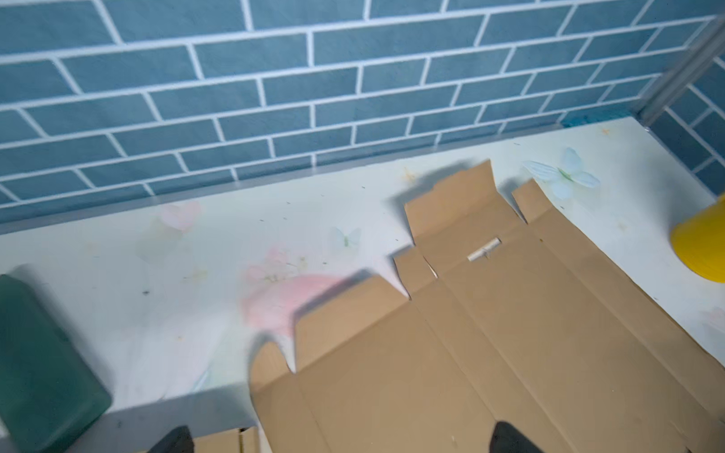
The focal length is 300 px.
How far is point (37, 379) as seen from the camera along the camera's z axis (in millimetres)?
258

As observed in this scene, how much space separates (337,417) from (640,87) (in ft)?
2.460

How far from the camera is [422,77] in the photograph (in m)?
0.446

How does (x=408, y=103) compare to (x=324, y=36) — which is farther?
(x=408, y=103)

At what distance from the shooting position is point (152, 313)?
13.00 inches

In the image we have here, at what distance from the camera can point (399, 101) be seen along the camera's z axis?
46.4cm

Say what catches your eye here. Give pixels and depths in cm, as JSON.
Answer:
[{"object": "dark green block", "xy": [26, 364], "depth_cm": 26.3}, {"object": "blank", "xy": [457, 364], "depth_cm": 34.0}]

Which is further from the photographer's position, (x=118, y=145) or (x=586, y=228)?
(x=586, y=228)

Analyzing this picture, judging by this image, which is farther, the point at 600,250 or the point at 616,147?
the point at 616,147

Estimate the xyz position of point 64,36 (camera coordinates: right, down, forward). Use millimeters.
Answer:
(-275, -163, 278)

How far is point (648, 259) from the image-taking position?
45.2 cm

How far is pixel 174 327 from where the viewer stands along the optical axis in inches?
12.79

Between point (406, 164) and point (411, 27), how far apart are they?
171 mm

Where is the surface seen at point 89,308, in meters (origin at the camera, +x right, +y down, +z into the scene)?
(-0.324, 0.091, 0.324)

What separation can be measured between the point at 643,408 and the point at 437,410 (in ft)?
0.755

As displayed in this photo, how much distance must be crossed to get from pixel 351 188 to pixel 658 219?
18.16 inches

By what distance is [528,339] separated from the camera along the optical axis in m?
0.366

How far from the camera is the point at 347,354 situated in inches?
13.05
